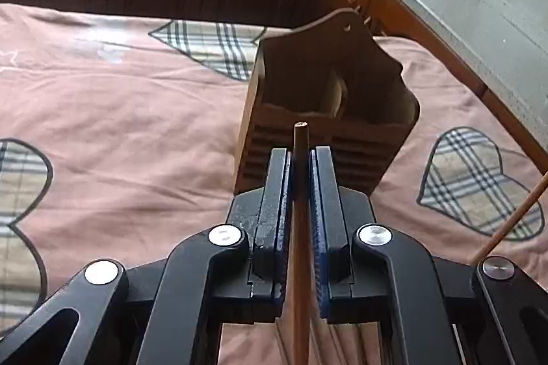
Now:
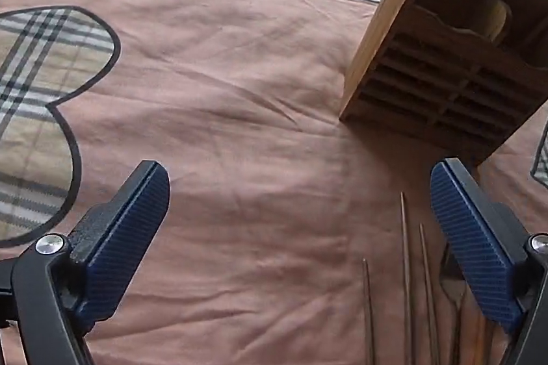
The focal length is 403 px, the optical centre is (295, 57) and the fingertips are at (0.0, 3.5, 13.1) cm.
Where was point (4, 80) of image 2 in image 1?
out of view
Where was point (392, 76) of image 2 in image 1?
[263, 157]
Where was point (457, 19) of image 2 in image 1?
[309, 99]
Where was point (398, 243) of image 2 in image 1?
[295, 284]
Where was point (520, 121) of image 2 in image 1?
[384, 166]
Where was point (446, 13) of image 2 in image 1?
[296, 99]
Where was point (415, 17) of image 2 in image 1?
[265, 112]
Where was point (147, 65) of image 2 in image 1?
[76, 179]
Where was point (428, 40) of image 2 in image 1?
[282, 126]
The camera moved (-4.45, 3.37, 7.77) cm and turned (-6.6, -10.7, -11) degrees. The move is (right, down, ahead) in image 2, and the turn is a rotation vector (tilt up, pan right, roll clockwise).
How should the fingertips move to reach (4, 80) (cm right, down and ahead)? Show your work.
Same point in image 1: out of view, so can't triangulate
Depth by eye ≈ 22.8 cm
Right of the camera ≈ -20.4 cm
Down from the camera ≈ 1.6 cm
From the fingertips = (right, down, depth) - fingertips = (-20.4, 1.6, 22.8) - (0.0, 3.5, 13.1) = (-20.4, -1.9, 9.7) cm
Would closing now pinch that exact spot? no
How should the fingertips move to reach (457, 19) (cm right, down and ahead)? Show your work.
Same point in image 1: (309, 99)
Lens distortion: too large to triangulate
Depth by eye ≈ 29.8 cm
Right of the camera ≈ 12.8 cm
Down from the camera ≈ -3.0 cm
From the fingertips = (right, down, depth) - fingertips = (12.8, -3.0, 29.8) - (0.0, 3.5, 13.1) = (12.8, -6.5, 16.7) cm
Would closing now pinch that exact spot? no
